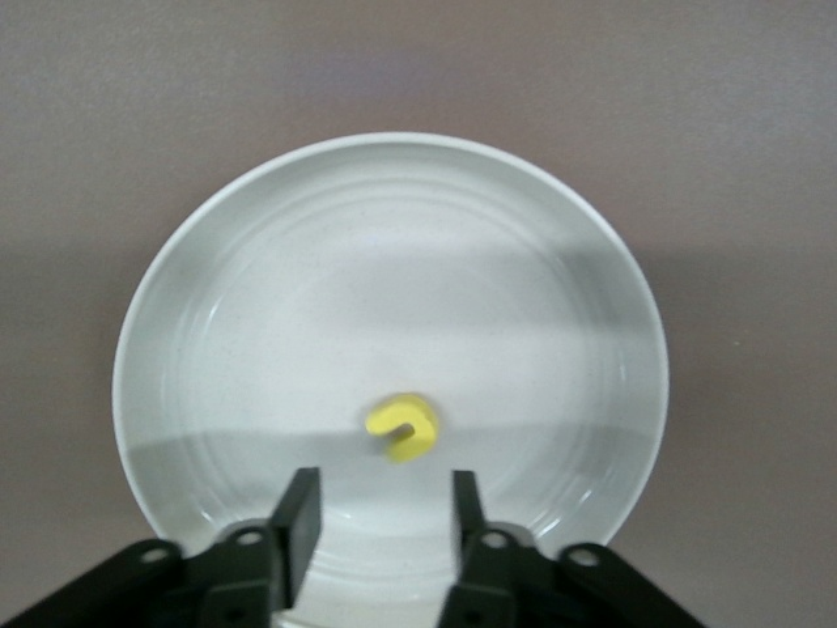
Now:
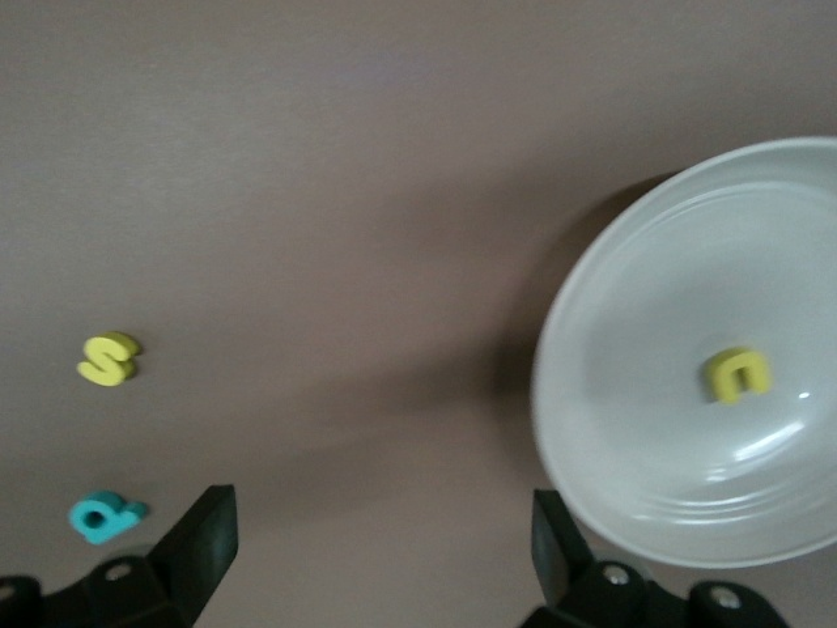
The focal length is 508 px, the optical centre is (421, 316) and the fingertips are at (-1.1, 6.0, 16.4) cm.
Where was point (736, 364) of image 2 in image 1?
[406, 416]
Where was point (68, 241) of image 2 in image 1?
out of view
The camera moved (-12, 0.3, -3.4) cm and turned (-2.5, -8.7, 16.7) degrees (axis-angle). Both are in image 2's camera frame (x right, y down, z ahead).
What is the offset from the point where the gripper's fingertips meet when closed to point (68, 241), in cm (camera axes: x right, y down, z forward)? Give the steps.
In image 1: out of view, so can't triangulate
Depth by eye ≈ 22.3 cm
Right of the camera ≈ -15.7 cm
Down from the camera ≈ -3.3 cm
Offset = (right, down, depth) - fingertips = (-15.7, -3.3, 22.3) - (-1.1, 6.0, 16.4) = (-14.6, -9.3, 5.9) cm
Between the fingers? no
